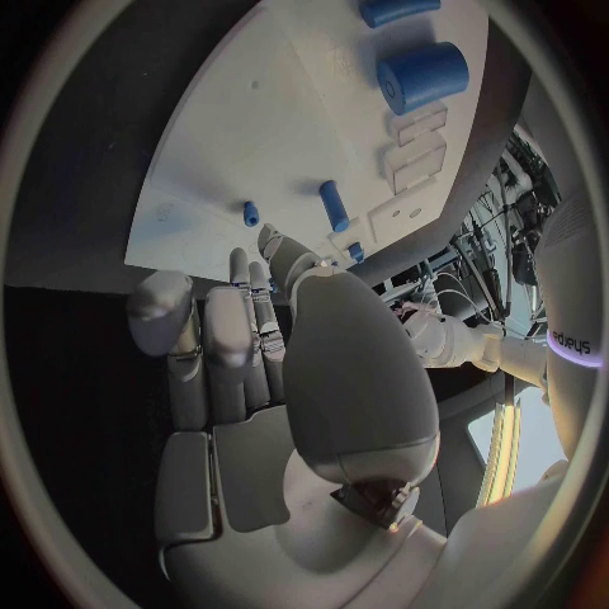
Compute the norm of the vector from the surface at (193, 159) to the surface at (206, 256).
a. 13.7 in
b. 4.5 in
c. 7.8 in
b. 4.5 in
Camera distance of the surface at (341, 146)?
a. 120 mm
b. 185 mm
a. 120 mm
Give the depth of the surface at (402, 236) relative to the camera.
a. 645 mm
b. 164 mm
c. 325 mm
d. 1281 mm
c. 325 mm
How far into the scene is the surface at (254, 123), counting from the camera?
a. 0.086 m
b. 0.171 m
a. 0.086 m
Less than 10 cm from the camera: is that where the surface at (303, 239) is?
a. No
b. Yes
a. No
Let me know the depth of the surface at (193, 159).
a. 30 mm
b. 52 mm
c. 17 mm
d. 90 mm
d. 90 mm
